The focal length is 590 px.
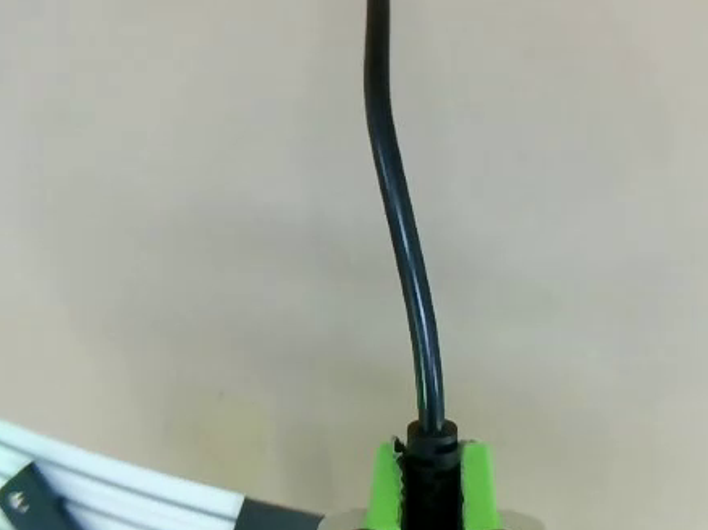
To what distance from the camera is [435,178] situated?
0.784ft

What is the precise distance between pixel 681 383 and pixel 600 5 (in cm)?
17.7

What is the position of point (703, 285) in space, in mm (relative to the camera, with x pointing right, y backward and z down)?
(157, -232, 7)

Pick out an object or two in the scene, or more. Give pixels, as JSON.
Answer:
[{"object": "cable", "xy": [401, 239]}]

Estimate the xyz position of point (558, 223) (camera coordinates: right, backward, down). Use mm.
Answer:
(85, -236, -18)

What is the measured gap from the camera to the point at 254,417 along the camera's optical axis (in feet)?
0.82

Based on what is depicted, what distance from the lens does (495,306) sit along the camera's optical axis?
0.787 ft

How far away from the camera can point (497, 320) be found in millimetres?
240

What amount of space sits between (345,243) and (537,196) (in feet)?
0.27

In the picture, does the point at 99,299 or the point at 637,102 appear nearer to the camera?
the point at 637,102

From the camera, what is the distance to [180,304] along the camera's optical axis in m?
0.25

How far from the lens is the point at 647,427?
238mm

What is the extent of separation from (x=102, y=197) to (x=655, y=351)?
25.8cm

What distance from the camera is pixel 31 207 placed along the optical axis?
253mm

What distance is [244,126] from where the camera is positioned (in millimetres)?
243

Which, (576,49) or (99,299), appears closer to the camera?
(576,49)

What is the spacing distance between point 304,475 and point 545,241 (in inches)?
5.78
